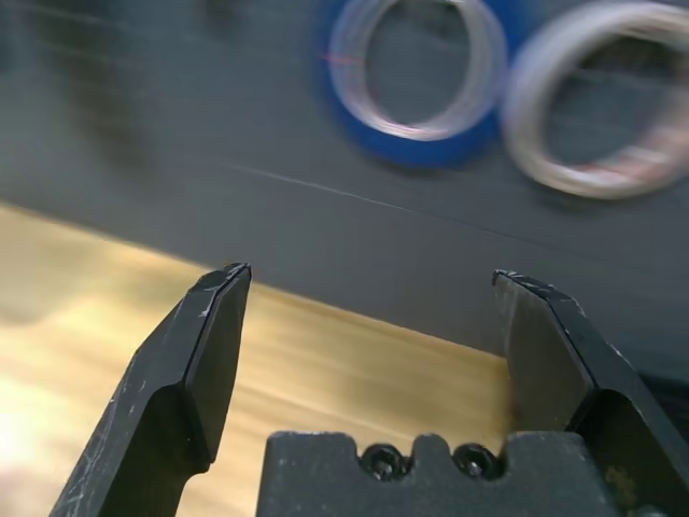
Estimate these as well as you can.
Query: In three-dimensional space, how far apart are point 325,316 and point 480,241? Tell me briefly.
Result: 147 millimeters or so.
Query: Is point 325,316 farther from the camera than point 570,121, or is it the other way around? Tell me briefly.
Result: That's point 325,316.
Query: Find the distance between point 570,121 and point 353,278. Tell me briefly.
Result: That's roughly 195 millimeters.
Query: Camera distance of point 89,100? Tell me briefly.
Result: Looks like 323 millimeters.
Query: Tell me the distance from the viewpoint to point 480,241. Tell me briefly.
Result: About 301 millimeters from the camera.
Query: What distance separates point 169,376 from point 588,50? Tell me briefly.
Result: approx 237 millimeters
